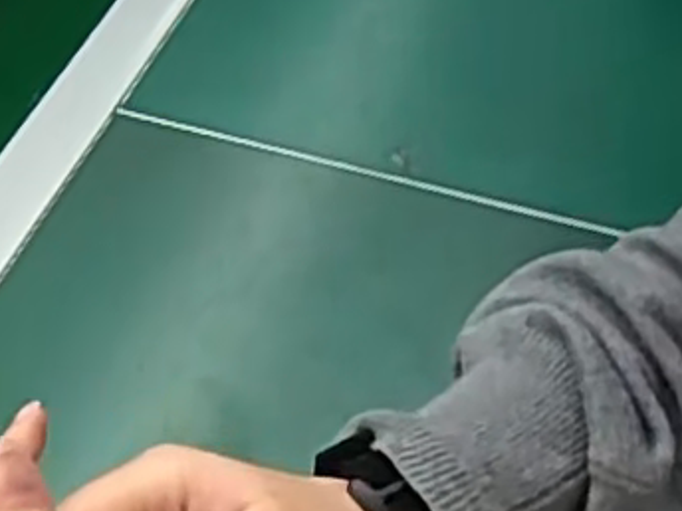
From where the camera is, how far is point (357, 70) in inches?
34.05

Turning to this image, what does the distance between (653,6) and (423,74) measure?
173 millimetres

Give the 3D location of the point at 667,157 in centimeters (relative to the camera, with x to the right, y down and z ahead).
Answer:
(24.3, -7.6, 95.2)

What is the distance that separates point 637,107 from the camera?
3.057 ft

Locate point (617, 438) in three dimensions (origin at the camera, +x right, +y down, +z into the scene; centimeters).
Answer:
(8.3, 5.5, 39.2)

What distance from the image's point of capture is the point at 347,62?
857mm

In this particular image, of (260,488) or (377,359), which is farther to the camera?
(377,359)

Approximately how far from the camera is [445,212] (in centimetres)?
55.9

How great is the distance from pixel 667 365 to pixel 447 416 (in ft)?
0.247

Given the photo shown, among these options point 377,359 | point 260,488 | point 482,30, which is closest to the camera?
point 260,488

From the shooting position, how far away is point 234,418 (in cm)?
48.1

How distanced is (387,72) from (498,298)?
456 mm

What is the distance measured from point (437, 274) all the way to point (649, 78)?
0.453 meters

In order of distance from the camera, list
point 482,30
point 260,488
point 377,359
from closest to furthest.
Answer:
1. point 260,488
2. point 377,359
3. point 482,30

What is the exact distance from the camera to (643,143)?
94.6cm

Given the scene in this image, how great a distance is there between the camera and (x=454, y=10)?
0.878m

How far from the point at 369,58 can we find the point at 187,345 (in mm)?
413

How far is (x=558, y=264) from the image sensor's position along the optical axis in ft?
1.445

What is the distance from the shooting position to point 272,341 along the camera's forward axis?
1.679 ft

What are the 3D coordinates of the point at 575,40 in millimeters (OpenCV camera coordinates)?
(171, -159, 904)

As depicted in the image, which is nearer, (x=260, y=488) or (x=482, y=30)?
(x=260, y=488)

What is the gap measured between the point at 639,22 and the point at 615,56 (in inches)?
1.16
